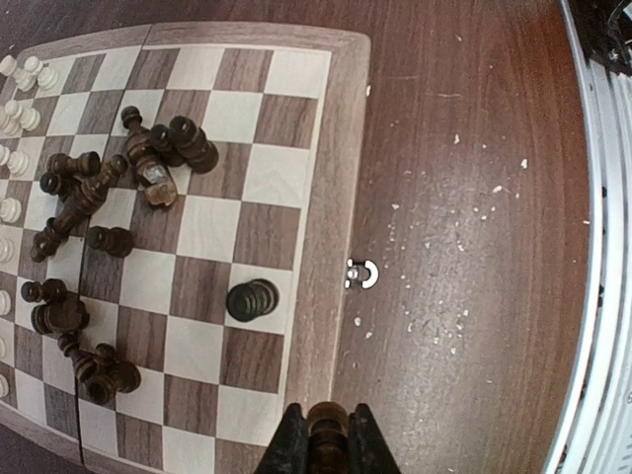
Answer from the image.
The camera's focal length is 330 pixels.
Operator: Taking depth into account, what's the distance between the spot at pixel (231, 285) and the small metal latch seen at (362, 274)? I need it in cm.
Robot: 7.1
Operator: Where along the depth axis is the spot at pixel (389, 402), counting from the camera? I need it in cm.
Robot: 17.6
Operator: Tell me how far into the scene the small metal latch seen at (362, 274) sits, measured from the camera. I need it in cm.
Robot: 18.2
